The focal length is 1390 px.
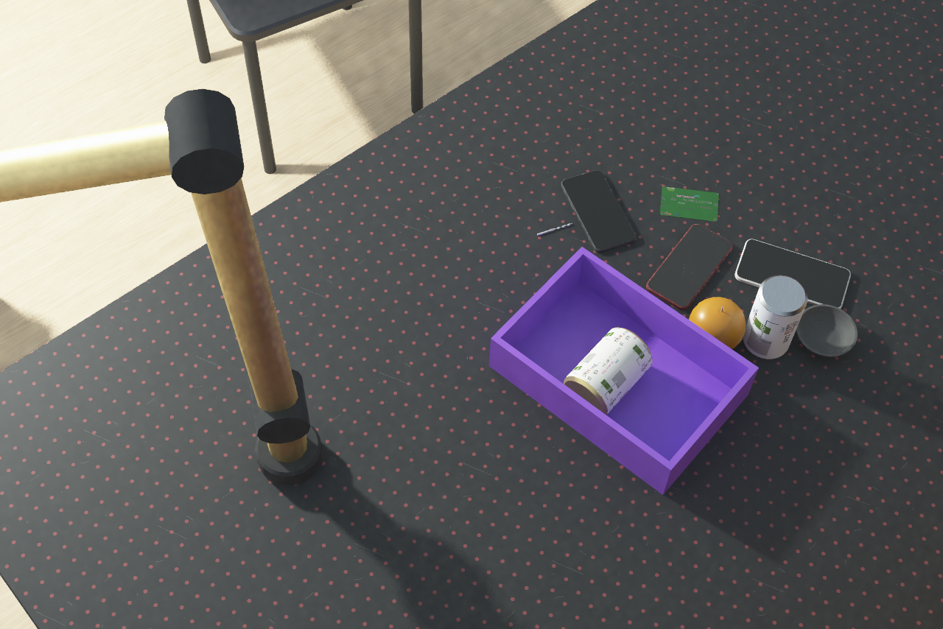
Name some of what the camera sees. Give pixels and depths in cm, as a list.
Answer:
- bowl (826, 331): 197.1 cm
- can (775, 317): 185.4 cm

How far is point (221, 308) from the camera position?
1977 millimetres

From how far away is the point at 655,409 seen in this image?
6.230 ft

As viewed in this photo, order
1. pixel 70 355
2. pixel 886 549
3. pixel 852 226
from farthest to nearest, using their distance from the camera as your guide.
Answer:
pixel 852 226
pixel 70 355
pixel 886 549

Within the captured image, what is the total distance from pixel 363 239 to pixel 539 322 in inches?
11.52

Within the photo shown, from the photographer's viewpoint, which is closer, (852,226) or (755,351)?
(755,351)

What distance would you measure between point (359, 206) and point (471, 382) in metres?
0.344

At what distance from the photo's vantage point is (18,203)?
10.223 feet

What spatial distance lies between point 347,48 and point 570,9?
568 mm

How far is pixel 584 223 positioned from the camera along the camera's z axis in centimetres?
205.7

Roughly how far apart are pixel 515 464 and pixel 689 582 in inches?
10.82

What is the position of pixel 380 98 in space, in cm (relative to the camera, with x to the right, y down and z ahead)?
(-21.6, -51.4, 330.0)

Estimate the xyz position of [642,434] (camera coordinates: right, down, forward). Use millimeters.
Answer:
(231, 162, 1879)

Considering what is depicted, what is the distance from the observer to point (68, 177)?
1324 millimetres

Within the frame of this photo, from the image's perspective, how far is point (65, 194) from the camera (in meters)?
3.132

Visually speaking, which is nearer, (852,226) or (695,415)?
(695,415)

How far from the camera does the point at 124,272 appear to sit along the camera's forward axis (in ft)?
9.917

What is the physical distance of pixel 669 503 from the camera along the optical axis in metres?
1.829
